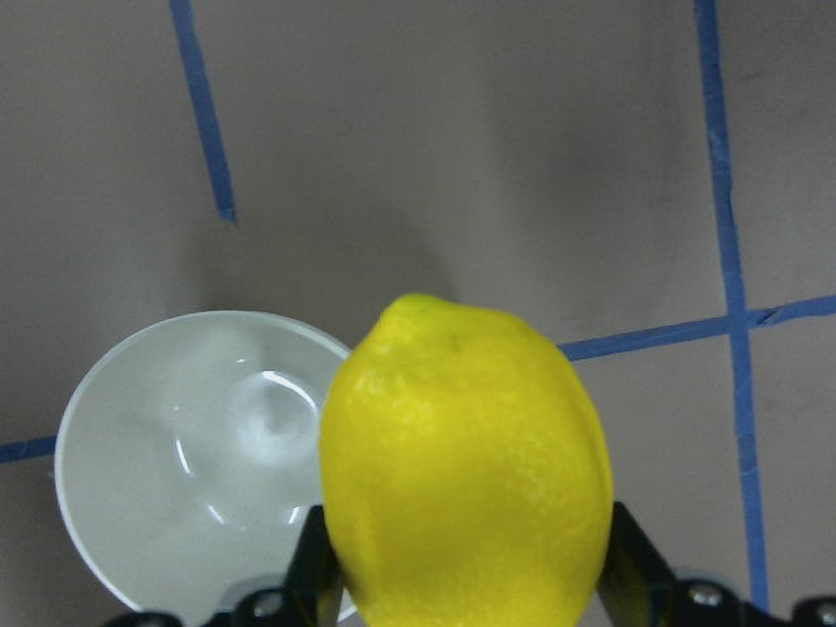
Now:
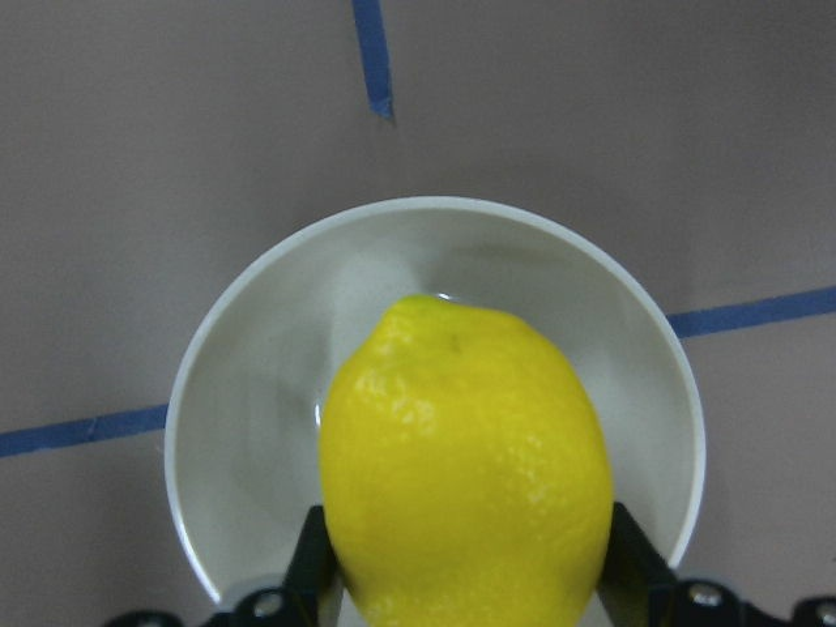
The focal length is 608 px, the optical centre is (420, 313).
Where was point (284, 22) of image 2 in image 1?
[152, 154]
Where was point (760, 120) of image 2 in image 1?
[505, 223]
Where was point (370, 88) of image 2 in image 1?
[218, 201]
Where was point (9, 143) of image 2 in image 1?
out of view
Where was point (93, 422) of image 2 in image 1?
[26, 442]
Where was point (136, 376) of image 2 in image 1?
[56, 409]
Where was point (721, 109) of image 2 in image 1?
[476, 215]
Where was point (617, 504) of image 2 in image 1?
on the gripper
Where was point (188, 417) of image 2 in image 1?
[74, 449]
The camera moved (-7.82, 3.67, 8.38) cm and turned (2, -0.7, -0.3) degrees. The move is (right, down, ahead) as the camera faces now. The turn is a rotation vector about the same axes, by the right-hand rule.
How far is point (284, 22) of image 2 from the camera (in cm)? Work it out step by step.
In image 1: (152, 154)
Lens distortion: small
Without the rotation = (152, 154) rotated by (-2, 0.7, 0.3) degrees = (164, 176)
Parallax in y = 176 − 22 = 154 px
Pixels from centre = 176 − 313 = -137 px
Depth = (focal length × move down − pixels from centre × move ahead) ÷ parallax = (608 × 3.67 − (-137) × 8.38) ÷ 154 = (2231.36 − (-1148.06)) ÷ 154 = 3379.42 ÷ 154 = 21.9 cm
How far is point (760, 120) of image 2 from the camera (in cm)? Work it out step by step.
In image 1: (505, 223)
Lens distortion: small
Without the rotation = (505, 223) rotated by (-2, 0.7, 0.3) degrees = (513, 245)
Parallax in x = 513 − 760 = -247 px
Pixels from centre = 513 − 420 = 93 px
Depth = (focal length × move right − pixels from centre × move ahead) ÷ parallax = (608 × (-7.82) − 93 × 8.38) ÷ (-247) = (-4754.56 − 779.34) ÷ (-247) = -5533.9 ÷ (-247) = 22.4 cm
